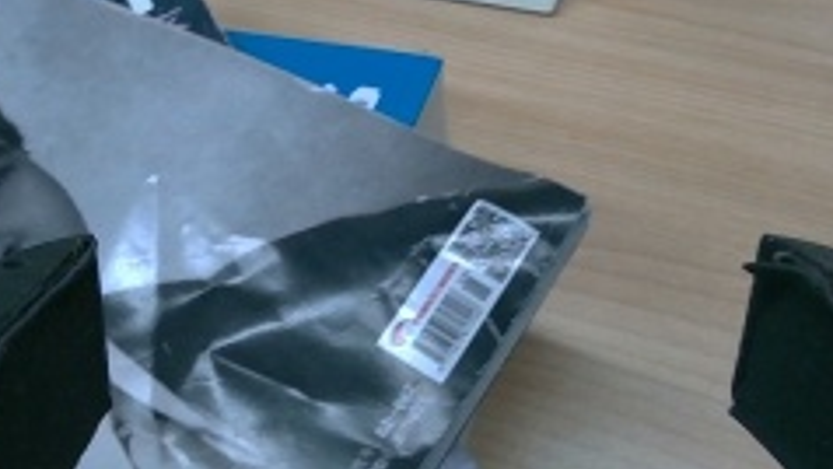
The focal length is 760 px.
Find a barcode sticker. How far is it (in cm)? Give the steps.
Position in the image: (432, 327)
Edges: (429, 269), (488, 307)
Size in the image = √((488 - 429)² + (307 - 269)²) = 70 px
Physical size ≈ 1.4 cm
Depth = focal length · physical size / size in the image = 760 · 1.4 / 70 = 15.2 cm
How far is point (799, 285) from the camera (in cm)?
8.0
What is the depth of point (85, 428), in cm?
8.8
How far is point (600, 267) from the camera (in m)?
0.21
